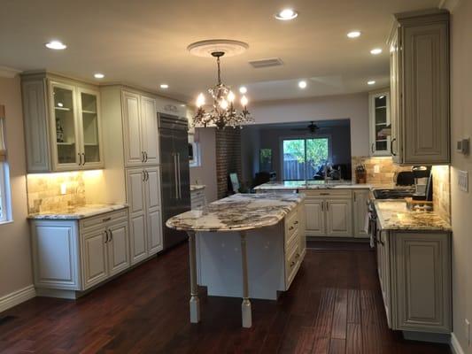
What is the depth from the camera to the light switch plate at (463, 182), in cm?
241.0
